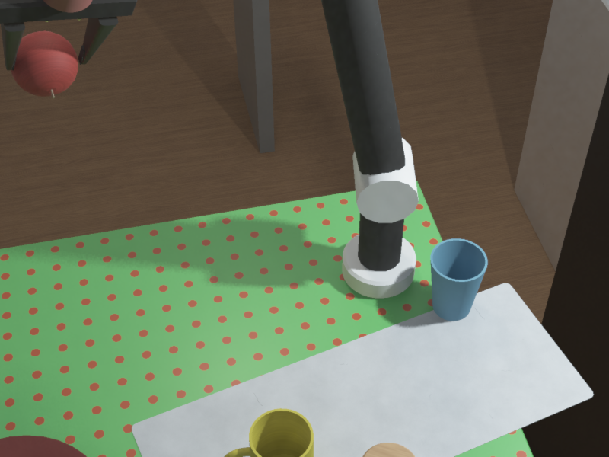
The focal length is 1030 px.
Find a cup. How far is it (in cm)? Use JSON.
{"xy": [456, 266], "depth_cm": 138.9}
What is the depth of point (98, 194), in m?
2.730
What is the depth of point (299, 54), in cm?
312.7
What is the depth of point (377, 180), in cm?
126.1
